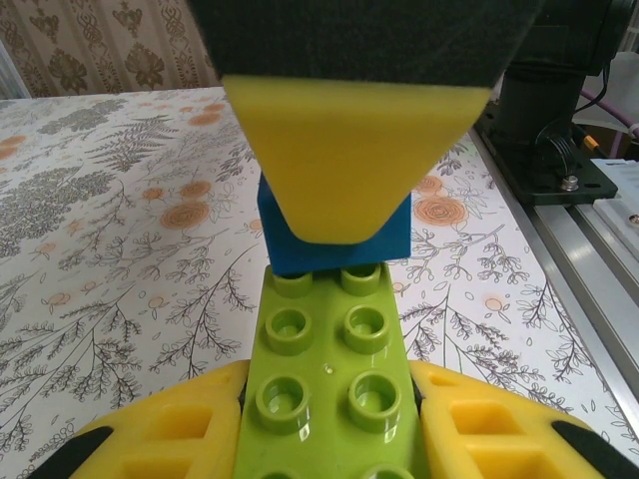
1. If a banner gradually covered the image from the top down, which of the metal rail near (589, 250) or the lime green lego brick near (328, 379) would be hidden first?
The metal rail
2. A cursor meant for the metal rail near (589, 250) was placed on the lime green lego brick near (328, 379) by mistake. Which direction, as seen in this photo, corrects it: right or left?
Right
3. Which way would a fan aimed from the metal rail near (589, 250) at the lime green lego brick near (328, 379) push the air, right or left as seen by the camera?
Left
